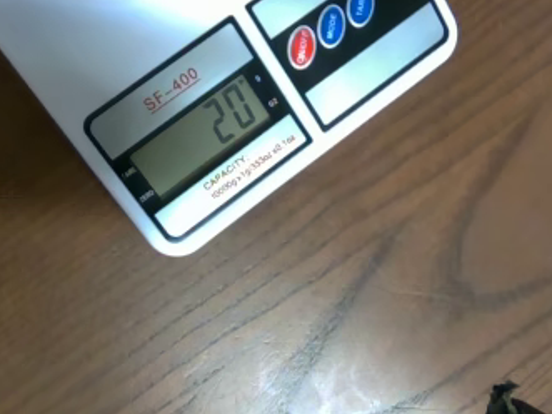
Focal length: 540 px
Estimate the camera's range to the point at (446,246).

About 24.3 centimetres.

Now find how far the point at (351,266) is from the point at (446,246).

About 4.5 centimetres.

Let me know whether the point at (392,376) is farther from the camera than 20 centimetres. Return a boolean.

True

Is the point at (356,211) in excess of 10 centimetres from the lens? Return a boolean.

True

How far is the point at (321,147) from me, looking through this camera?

About 21.4 centimetres.

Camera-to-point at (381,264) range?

About 23.6 centimetres.

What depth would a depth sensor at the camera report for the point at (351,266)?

About 23.3 centimetres.

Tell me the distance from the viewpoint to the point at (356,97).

About 21.7 centimetres.

